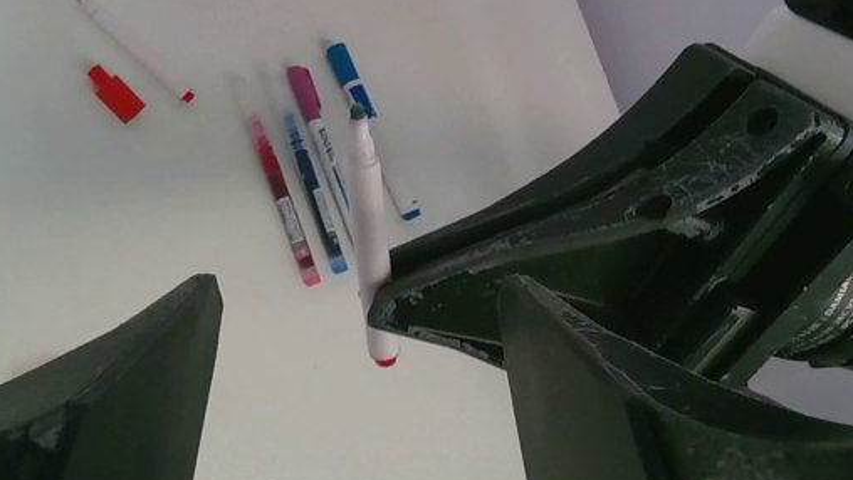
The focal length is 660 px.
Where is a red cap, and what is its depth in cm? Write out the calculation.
Location: (118, 98)
Edges: (91, 70), (136, 115)
Apparent size = sqrt((136 - 91)^2 + (115 - 70)^2) = 64 px
Actual size: about 3.4 cm
Distance from the camera = focal length * actual size / apparent size = 660 * 3.4 / 64 = 35.1 cm
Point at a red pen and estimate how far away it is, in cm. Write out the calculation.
Location: (264, 148)
Edges: (239, 80), (314, 285)
Apparent size = sqrt((314 - 239)^2 + (285 - 80)^2) = 218 px
Actual size: about 14.4 cm
Distance from the camera = focal length * actual size / apparent size = 660 * 14.4 / 218 = 43.6 cm
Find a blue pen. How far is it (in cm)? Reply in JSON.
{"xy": [346, 73], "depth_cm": 49.1}
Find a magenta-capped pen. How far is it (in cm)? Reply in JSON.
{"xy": [301, 81], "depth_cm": 46.0}
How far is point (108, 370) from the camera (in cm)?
9.1
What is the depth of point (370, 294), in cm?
18.4
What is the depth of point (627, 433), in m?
0.077
